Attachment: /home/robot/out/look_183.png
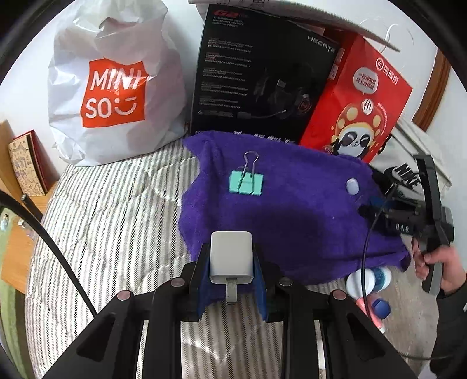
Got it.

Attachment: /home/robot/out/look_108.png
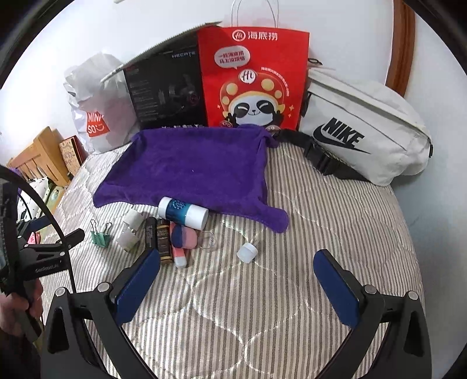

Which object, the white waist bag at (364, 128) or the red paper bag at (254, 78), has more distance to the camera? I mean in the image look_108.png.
The red paper bag is the farther one.
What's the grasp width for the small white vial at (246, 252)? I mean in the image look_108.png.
Best guess: 2.5 centimetres.
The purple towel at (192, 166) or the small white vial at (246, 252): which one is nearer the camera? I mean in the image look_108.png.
Going with the small white vial.
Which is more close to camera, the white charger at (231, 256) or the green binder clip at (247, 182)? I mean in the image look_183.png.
The white charger is nearer.
